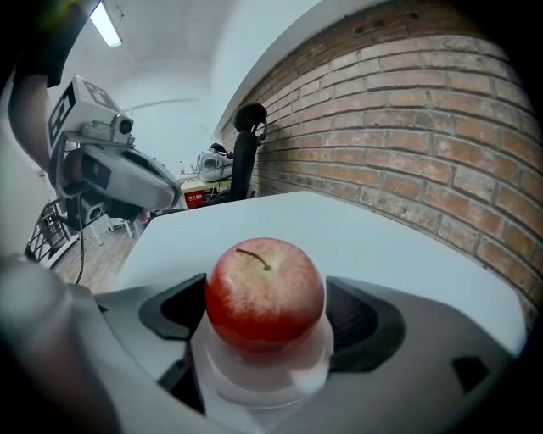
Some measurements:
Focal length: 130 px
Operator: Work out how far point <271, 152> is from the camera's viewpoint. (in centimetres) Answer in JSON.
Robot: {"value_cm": 75.4}
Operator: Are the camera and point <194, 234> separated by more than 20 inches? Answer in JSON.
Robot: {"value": false}
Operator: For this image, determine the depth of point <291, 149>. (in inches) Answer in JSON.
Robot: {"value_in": 23.5}
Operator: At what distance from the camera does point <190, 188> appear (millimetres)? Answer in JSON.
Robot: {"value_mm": 934}
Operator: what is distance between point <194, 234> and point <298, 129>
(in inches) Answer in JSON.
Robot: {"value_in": 23.5}
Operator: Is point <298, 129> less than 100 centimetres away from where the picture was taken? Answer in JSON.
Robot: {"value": true}
